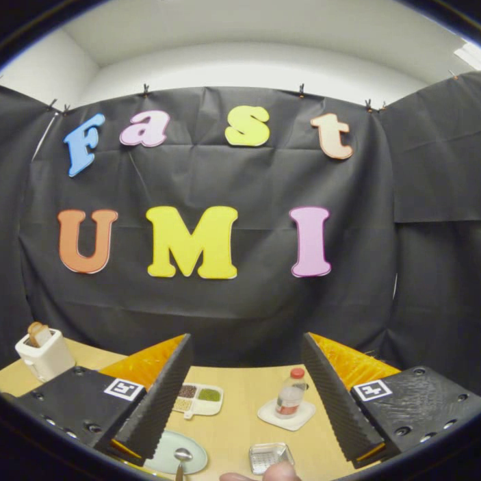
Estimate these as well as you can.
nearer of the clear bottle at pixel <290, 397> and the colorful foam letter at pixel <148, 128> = clear bottle
